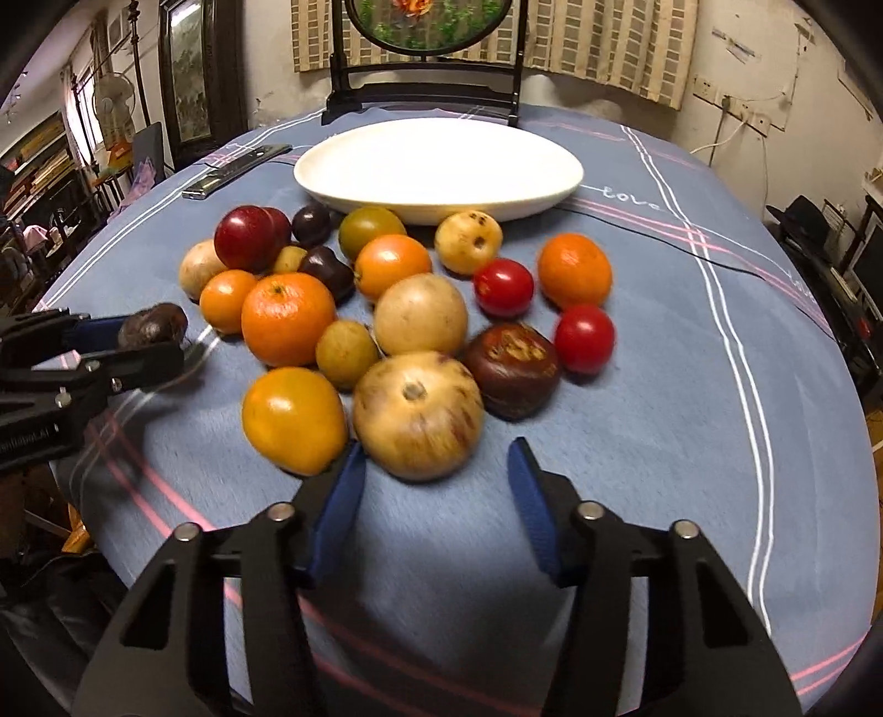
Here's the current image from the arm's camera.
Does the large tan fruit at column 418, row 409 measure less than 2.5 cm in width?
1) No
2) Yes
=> 1
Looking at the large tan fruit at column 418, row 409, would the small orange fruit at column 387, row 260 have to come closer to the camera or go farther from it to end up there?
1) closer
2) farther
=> 1
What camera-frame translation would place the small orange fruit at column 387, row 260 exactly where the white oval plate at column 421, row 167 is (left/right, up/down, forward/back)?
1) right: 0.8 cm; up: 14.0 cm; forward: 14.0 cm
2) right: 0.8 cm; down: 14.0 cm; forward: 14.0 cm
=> 1
